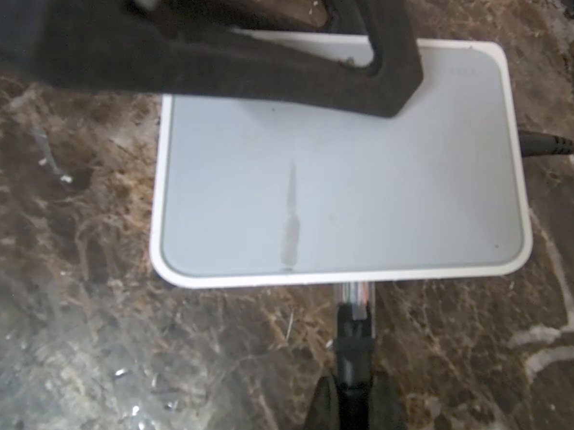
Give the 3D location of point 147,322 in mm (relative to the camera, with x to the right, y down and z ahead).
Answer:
(-40, 30, 109)

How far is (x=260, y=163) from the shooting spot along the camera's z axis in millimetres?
93

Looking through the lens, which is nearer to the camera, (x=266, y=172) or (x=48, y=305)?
(x=266, y=172)

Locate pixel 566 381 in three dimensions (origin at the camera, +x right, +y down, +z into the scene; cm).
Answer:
(9.2, 5.2, 9.3)

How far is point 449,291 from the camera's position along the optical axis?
4.00 inches

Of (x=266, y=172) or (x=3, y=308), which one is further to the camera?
(x=3, y=308)

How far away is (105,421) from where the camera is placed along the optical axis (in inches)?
4.15

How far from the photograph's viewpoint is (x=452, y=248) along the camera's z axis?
0.08m

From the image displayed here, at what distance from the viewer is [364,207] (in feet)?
0.29

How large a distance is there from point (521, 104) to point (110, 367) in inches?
6.41

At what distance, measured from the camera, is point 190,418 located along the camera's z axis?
0.10 m

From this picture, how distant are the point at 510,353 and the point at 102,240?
0.14 meters

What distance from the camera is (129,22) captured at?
5.2cm

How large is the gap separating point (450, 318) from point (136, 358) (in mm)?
97

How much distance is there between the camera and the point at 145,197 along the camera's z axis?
0.12 meters

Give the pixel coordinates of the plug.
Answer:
(355, 303)

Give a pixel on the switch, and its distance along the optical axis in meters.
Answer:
[343,190], 0.089 meters
